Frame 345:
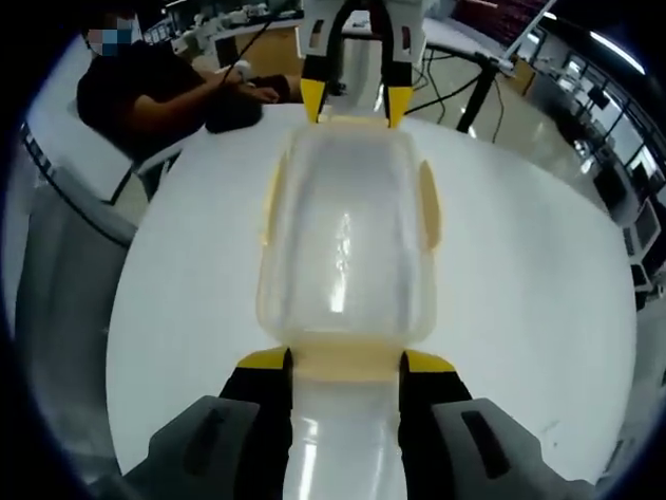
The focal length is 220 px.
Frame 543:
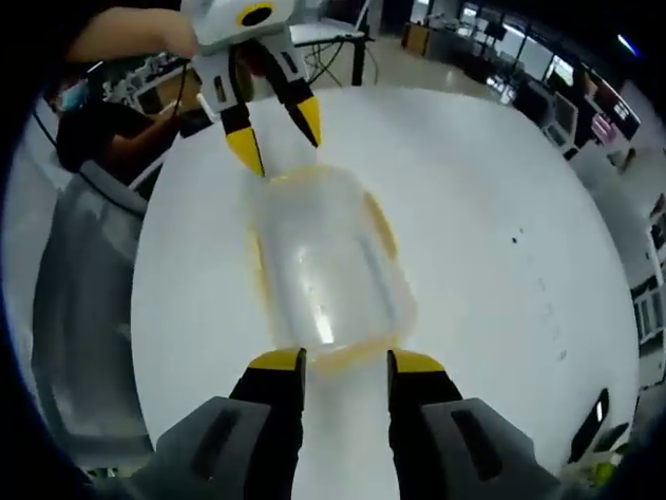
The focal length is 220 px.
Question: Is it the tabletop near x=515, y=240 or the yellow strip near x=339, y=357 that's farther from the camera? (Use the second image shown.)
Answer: The tabletop

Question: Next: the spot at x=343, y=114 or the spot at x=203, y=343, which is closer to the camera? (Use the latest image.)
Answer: The spot at x=203, y=343

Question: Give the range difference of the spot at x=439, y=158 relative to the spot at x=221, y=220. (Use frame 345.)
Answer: Roughly 4.1 centimeters

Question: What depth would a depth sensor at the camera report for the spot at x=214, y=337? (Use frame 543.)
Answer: Roughly 20.8 centimeters

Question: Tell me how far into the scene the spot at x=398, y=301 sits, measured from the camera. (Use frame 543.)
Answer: Roughly 22.7 centimeters

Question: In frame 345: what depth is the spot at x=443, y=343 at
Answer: Roughly 16.8 centimeters

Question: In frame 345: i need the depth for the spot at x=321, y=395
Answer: Roughly 15.3 centimeters

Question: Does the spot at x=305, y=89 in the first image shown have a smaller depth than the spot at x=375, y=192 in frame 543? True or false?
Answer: True

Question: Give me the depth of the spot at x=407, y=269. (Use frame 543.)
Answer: Roughly 24.4 centimeters

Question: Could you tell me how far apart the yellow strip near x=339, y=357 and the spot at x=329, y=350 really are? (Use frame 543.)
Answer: Roughly 1.2 centimeters

